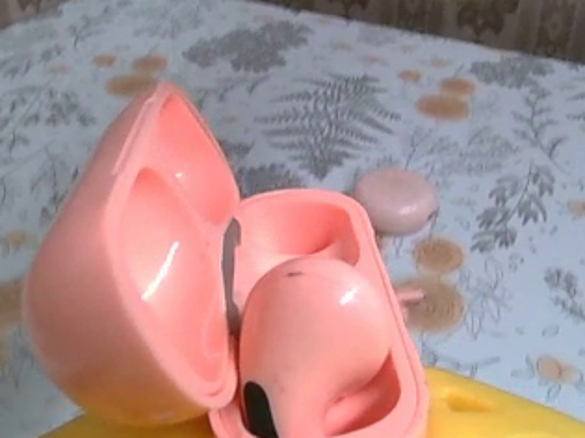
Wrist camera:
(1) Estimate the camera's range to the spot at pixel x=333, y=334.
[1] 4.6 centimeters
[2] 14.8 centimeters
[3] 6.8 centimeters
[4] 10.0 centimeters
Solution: 3
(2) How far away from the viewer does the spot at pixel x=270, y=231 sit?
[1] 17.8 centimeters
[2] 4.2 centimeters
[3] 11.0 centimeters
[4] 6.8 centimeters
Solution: 3
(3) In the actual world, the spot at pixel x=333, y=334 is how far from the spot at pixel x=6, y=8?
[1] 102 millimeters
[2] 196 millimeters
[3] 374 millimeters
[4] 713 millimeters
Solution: 4
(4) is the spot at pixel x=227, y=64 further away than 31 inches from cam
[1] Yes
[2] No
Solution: 2
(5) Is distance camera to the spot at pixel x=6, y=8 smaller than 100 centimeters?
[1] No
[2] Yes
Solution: 2
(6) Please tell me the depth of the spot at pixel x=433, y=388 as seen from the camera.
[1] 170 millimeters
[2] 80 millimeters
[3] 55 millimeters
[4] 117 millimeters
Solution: 2
